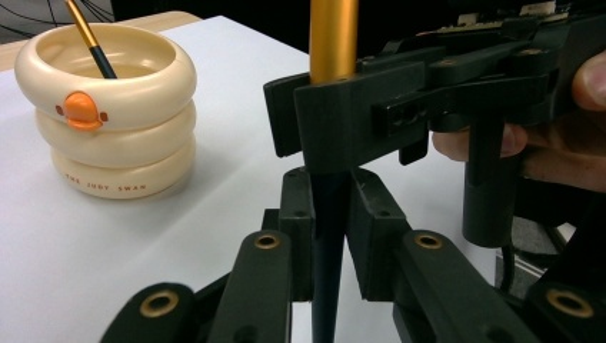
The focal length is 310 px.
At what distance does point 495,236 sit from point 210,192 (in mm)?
210

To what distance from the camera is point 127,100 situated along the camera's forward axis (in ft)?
0.586

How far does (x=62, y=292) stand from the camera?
18.2 centimetres

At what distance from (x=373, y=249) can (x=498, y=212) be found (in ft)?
0.487

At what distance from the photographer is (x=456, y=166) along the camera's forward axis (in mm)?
378

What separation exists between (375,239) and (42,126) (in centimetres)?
22.7

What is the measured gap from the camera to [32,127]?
26.6 centimetres

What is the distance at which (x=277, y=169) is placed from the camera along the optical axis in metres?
0.301

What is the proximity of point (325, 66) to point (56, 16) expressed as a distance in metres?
1.743

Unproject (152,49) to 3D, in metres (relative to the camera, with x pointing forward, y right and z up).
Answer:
(0.233, -0.114, 0.093)

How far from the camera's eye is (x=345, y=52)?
82 millimetres

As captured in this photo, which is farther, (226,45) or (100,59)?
(226,45)

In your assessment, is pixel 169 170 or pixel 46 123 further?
pixel 169 170

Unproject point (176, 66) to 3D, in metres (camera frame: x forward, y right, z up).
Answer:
(0.204, -0.084, 0.070)

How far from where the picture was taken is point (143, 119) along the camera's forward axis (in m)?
0.190

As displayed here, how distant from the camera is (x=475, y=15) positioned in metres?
0.145

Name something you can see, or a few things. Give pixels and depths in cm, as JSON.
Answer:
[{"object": "cream ringed pot", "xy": [107, 122], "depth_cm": 18.0}, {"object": "orange duck bill", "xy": [82, 110], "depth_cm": 16.9}]

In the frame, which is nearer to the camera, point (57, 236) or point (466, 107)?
point (466, 107)
